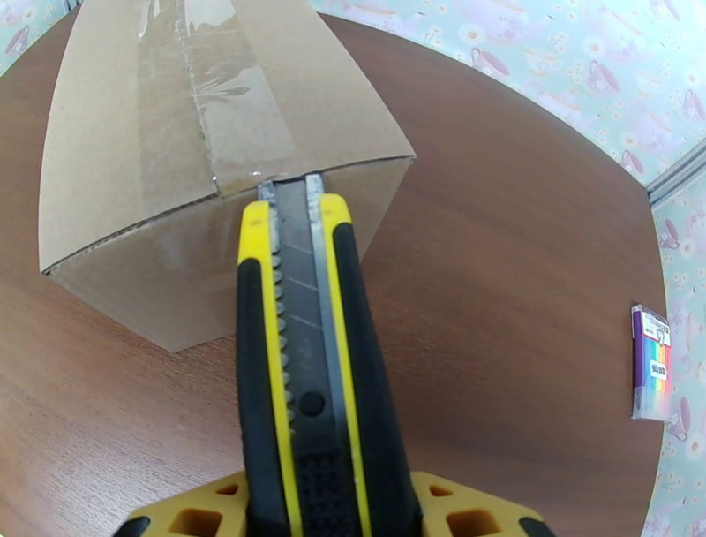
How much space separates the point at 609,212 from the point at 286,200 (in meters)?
0.488

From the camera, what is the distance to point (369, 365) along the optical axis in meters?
0.075

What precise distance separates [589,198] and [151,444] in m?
0.535

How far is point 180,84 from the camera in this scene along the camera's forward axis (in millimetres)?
110

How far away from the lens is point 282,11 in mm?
128

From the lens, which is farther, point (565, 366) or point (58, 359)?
point (565, 366)

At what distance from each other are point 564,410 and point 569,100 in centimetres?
46.5

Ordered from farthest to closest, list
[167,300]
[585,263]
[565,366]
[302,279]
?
[585,263], [565,366], [167,300], [302,279]

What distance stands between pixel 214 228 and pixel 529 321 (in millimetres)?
288

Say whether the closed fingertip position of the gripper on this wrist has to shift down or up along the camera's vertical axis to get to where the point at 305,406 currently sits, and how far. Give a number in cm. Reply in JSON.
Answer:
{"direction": "up", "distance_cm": 2.7}

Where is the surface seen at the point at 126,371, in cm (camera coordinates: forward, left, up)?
(22.5, 15.1, -5.3)

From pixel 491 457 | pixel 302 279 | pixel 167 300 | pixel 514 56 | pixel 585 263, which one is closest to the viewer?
pixel 302 279

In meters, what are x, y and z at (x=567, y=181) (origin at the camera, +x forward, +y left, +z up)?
(0.382, -0.284, 0.144)

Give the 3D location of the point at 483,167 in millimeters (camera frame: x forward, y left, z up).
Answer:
(350, -148, 135)

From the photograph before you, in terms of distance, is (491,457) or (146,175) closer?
(146,175)

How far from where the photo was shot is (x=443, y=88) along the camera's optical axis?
0.383 metres

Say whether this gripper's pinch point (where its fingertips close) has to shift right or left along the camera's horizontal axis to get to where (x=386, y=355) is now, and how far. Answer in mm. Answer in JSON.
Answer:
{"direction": "right", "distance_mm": 31}

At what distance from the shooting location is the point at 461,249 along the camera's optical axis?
1.015 feet

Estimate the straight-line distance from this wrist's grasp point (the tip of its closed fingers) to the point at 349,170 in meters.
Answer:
0.087

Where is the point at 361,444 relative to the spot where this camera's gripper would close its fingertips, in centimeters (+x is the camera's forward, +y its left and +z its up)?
(-2.3, -0.2, 2.0)

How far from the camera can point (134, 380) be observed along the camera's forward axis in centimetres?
22.4

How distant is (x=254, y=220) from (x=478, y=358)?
0.789ft

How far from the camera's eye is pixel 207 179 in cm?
9.9

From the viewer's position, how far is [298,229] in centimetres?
9.2

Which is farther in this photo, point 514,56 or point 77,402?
point 514,56

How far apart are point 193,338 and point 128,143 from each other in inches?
5.69

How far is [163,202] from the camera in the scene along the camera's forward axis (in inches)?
3.80
